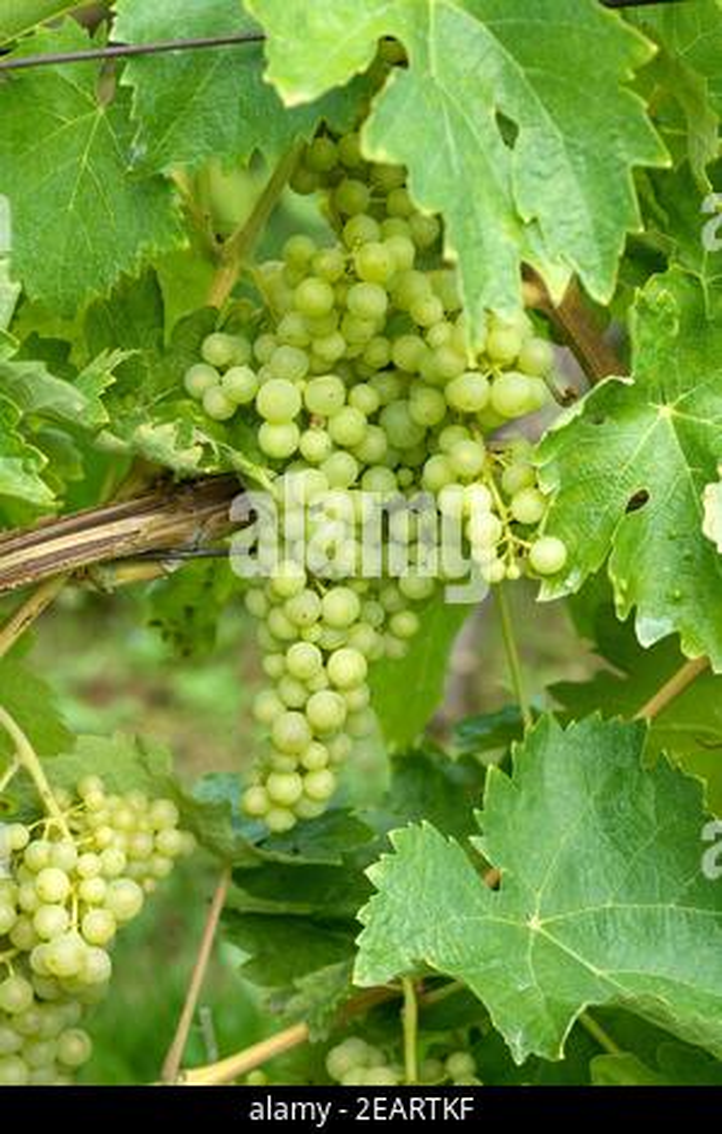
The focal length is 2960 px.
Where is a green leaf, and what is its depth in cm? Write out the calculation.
Position in the image: (416, 676)
Edge pixels: (387, 744), (450, 604)
Size in pixels = sqrt((450 - 387)^2 + (744 - 604)^2) = 154 px
Physical size: about 5.7 cm
Depth = focal length * physical size / size in pixels = 2960 * 5.7 / 154 = 109.6 cm
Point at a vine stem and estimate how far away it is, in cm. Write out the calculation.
Position in the image: (196, 980)
Edge pixels: (167, 1082), (228, 869)
Size in pixels = sqrt((228 - 167)^2 + (1082 - 869)^2) = 222 px
Physical size: about 7.0 cm
Depth = focal length * physical size / size in pixels = 2960 * 7.0 / 222 = 93.3 cm
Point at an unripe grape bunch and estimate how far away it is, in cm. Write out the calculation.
Position in the image: (363, 435)
Edge pixels: (319, 811), (397, 170)
Size in pixels = sqrt((397 - 319)^2 + (811 - 170)^2) = 646 px
Physical size: about 19.4 cm
Depth = focal length * physical size / size in pixels = 2960 * 19.4 / 646 = 88.9 cm
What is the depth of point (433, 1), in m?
0.81
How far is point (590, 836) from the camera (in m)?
0.90
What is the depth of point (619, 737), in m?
0.91
